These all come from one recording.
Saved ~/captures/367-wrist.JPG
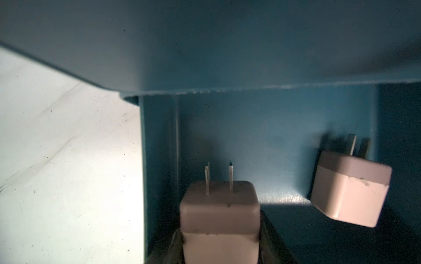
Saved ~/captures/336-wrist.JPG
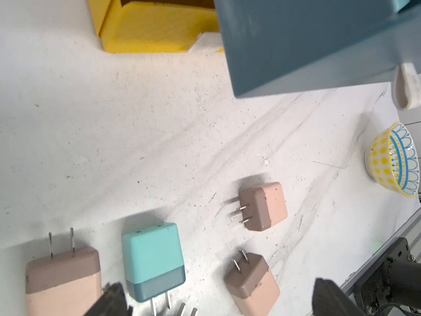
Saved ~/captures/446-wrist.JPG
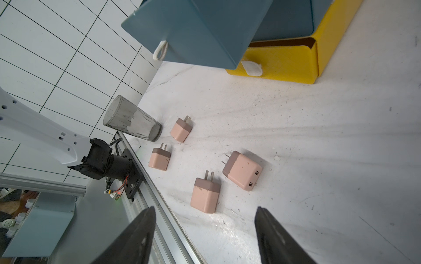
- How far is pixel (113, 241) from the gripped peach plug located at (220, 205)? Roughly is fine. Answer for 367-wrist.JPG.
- about 20 centimetres
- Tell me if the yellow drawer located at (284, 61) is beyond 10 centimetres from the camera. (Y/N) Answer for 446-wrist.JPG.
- Y
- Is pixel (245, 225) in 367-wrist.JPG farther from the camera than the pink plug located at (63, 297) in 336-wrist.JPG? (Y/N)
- N
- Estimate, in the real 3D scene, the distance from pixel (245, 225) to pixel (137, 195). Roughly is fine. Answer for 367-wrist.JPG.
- about 17 centimetres
